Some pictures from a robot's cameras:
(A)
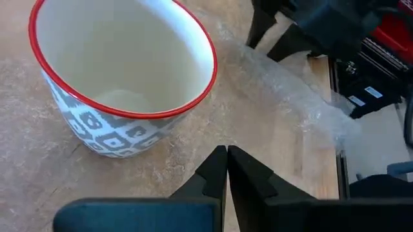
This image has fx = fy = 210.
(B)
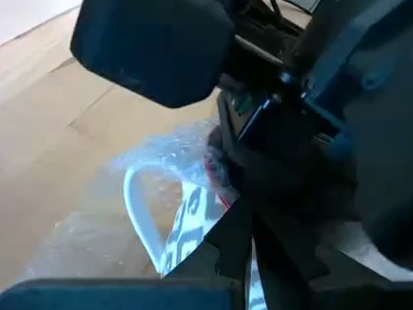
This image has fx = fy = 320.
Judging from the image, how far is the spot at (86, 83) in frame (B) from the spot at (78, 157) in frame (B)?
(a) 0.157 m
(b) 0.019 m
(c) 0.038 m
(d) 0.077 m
(d) 0.077 m

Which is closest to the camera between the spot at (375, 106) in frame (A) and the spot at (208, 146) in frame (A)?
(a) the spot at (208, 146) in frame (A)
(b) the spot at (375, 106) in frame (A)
(a) the spot at (208, 146) in frame (A)

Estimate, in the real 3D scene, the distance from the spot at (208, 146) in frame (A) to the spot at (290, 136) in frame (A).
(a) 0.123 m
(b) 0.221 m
(a) 0.123 m

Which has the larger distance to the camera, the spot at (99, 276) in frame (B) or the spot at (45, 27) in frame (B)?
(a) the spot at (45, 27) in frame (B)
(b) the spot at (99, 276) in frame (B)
(a) the spot at (45, 27) in frame (B)

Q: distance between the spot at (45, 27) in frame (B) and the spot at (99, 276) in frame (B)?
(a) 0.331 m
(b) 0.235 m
(b) 0.235 m

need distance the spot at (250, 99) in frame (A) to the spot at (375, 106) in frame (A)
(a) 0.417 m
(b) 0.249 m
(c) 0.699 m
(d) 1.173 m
(a) 0.417 m

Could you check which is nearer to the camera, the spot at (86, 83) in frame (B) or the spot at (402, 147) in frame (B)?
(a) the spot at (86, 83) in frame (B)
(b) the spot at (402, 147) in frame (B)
(b) the spot at (402, 147) in frame (B)

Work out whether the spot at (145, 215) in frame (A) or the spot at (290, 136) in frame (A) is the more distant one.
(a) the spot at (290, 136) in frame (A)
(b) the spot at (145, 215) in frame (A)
(a) the spot at (290, 136) in frame (A)

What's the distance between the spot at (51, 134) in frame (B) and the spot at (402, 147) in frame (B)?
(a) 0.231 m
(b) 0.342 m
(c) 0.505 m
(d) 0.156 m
(a) 0.231 m

